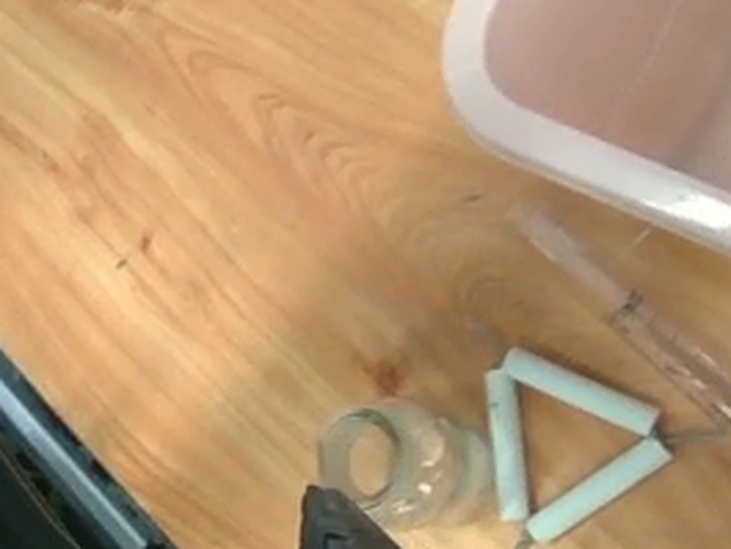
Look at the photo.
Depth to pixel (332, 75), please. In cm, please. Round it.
Around 50 centimeters

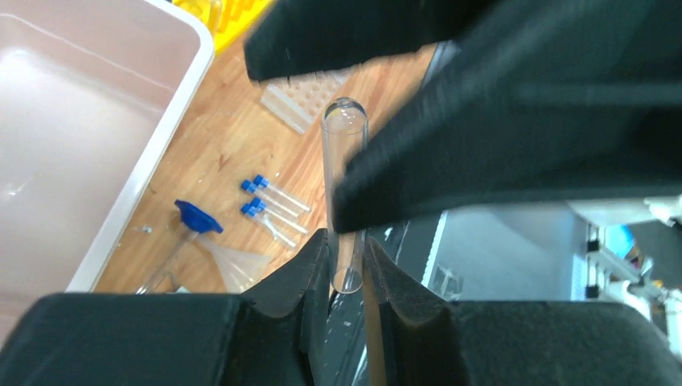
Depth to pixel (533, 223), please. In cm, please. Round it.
Around 69 centimeters

